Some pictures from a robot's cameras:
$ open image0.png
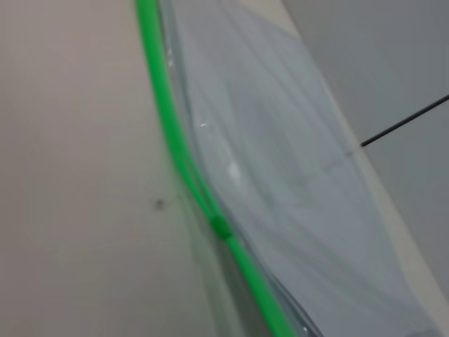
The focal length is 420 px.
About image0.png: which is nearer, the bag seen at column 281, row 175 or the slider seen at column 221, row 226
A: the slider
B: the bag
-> A
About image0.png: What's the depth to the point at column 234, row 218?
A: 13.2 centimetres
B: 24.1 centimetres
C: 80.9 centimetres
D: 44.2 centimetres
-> B
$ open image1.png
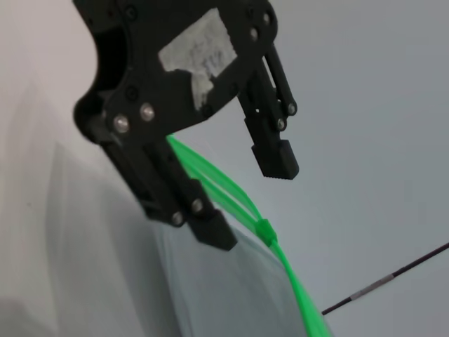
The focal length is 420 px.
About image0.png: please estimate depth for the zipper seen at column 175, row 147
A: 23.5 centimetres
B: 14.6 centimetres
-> A
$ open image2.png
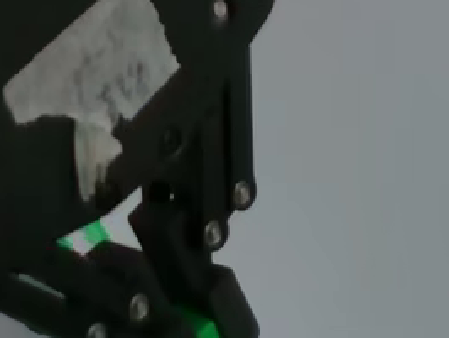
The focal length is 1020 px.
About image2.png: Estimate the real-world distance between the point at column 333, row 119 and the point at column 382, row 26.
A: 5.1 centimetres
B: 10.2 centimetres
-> A
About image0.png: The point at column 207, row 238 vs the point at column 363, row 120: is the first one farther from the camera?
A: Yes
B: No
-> B
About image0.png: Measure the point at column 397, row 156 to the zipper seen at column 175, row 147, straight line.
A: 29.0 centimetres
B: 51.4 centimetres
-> A
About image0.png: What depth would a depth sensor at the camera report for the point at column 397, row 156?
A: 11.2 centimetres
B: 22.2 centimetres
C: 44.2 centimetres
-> C
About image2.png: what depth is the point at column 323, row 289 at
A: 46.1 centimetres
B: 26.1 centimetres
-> A
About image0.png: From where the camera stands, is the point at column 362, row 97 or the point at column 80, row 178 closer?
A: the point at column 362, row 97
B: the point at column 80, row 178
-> B
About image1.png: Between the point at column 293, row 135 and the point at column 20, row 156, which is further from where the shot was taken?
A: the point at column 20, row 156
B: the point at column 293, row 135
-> B
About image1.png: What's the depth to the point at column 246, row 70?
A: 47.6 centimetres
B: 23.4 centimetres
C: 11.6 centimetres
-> C
